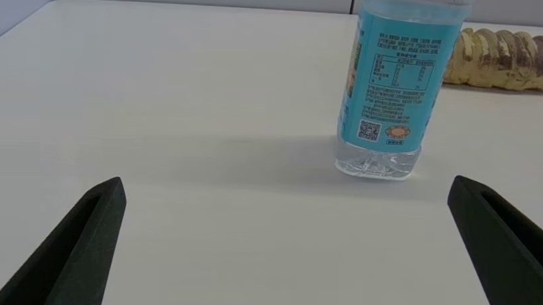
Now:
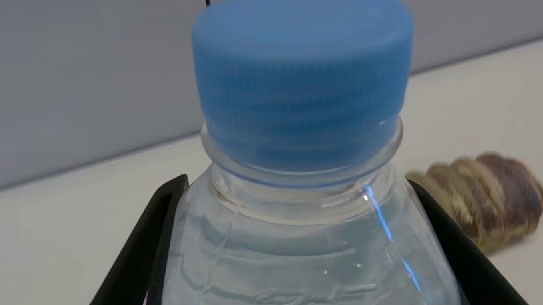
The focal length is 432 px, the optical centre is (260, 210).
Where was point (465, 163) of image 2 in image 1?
[515, 32]
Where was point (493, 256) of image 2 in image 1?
[517, 95]
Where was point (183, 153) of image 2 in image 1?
[310, 16]
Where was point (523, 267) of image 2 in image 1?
[537, 103]
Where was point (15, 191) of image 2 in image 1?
[189, 5]
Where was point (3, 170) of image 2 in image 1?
out of view
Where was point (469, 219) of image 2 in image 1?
[507, 54]
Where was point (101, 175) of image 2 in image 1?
[250, 11]
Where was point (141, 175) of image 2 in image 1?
[278, 17]
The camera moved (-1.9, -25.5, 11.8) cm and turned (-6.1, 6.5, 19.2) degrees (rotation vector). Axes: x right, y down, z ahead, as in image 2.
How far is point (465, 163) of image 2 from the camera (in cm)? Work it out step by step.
Same point in image 1: (515, 32)
Lens distortion: small
Corrected for the turn = (515, 32) rotated by (6.1, -6.5, -19.2) degrees = (387, -81)
Parallax in y = -81 − 163 = -244 px
Pixels from centre = -81 − 210 = -291 px
Depth = (focal length × move down − pixels from centre × move ahead) ÷ parallax = (432 × (-25.5) − (-291) × 11.8) ÷ (-244) = (-11016 − (-3433.8)) ÷ (-244) = -7582.2 ÷ (-244) = 31.1 cm
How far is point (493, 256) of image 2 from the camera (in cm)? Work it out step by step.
Same point in image 1: (517, 95)
Lens distortion: small
Corrected for the turn = (517, 95) rotated by (6.1, -6.5, -19.2) degrees = (407, -18)
Parallax in y = -18 − 256 = -274 px
Pixels from centre = -18 − 210 = -228 px
Depth = (focal length × move down − pixels from centre × move ahead) ÷ parallax = (432 × (-25.5) − (-228) × 11.8) ÷ (-274) = (-11016 − (-2690.4)) ÷ (-274) = -8325.6 ÷ (-274) = 30.4 cm
